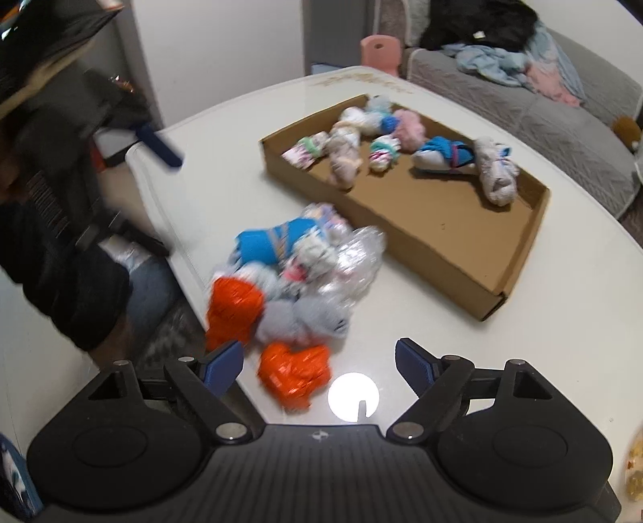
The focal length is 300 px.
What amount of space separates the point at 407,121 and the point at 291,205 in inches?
7.29

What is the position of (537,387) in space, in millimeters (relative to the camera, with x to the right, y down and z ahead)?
(64, 33, 70)

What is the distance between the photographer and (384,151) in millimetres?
316

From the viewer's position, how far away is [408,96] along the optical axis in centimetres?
47.9

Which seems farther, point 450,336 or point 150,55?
point 150,55

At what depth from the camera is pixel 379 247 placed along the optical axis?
25.5 cm

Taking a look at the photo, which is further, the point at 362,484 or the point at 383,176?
the point at 383,176

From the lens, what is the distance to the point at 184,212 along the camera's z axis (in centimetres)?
31.3

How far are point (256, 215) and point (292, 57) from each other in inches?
44.98

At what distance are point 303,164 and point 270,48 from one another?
3.396ft

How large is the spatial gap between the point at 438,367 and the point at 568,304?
0.277 m

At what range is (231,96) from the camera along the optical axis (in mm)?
999

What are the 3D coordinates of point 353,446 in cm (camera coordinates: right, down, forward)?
(0.5, 3.3, 5.3)

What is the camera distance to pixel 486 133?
0.425 meters

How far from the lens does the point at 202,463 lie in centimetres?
4.7

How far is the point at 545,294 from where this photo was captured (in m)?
0.255

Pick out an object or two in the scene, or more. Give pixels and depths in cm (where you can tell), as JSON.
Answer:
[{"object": "pink chair", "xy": [382, 50], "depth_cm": 83.7}, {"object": "white table", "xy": [225, 153], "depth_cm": 37.8}, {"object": "shallow cardboard box", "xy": [518, 257]}, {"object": "grey sofa", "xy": [574, 128]}]

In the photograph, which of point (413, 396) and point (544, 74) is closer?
point (413, 396)
